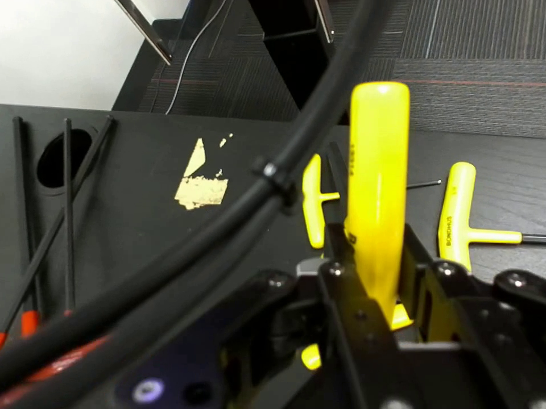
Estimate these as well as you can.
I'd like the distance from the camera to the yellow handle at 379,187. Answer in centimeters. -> The yellow handle at 379,187 appears at a camera distance of 13.9 centimeters.
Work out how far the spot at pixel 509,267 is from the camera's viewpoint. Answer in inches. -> The spot at pixel 509,267 is at a depth of 10.5 inches.
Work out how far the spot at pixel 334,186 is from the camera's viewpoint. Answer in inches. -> From the lens, the spot at pixel 334,186 is about 13.1 inches away.
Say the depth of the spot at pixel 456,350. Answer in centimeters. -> Relative to the camera, the spot at pixel 456,350 sits at a depth of 9.3 centimeters.
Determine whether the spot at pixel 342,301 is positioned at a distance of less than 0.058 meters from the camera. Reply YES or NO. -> NO
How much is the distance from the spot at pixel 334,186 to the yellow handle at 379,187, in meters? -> The distance separating the spot at pixel 334,186 and the yellow handle at 379,187 is roughly 0.195 meters.
